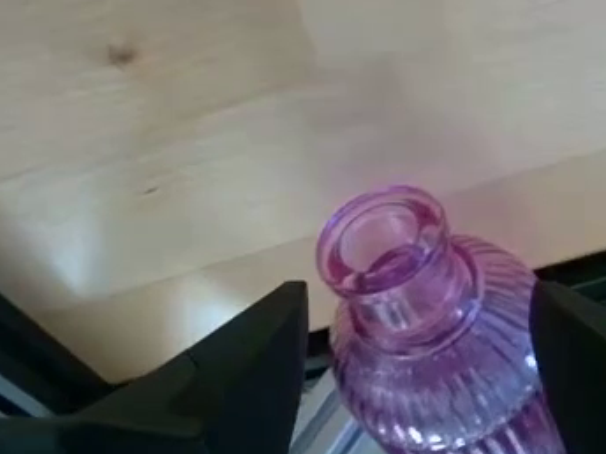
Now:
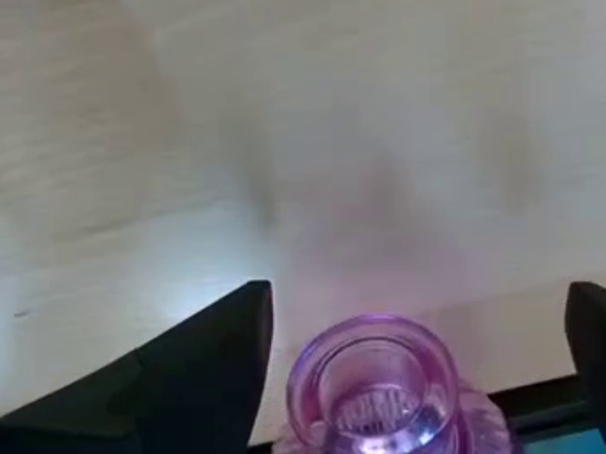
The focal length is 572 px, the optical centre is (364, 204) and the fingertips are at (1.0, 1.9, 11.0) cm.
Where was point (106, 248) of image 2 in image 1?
[214, 129]
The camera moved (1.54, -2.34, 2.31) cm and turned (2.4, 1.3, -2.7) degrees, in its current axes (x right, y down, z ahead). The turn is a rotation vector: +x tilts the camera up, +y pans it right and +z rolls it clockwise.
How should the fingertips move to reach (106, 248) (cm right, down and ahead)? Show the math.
In image 1: (214, 129)
Lens distortion: small
Without the rotation = (214, 129) rotated by (-2.4, -1.3, 2.7) degrees = (204, 146)
Disparity in y = 146 − 248 = -102 px
Pixels from centre = 146 − 204 = -58 px
Depth = (focal length × move down − pixels from centre × move ahead) / disparity = (572 × (-2.34) − (-58) × 2.31) / (-102) = (-1338.48 − (-133.98)) / (-102) = -1204.5 / (-102) = 11.8 cm
Right of the camera = (x − centre x) × depth / focal length = (106 − 364) × 11.8 / 572 = -5.3 cm
Down from the camera = (y − centre y) × depth / focal length = (248 − 204) × 11.8 / 572 = 0.9 cm
Offset = (right, down, depth) − fingertips = (-5.3, 0.9, 11.8) − (1.0, 1.9, 11.0) = (-6.3, -1.0, 0.8) cm
Is that point where the fingertips would close? no
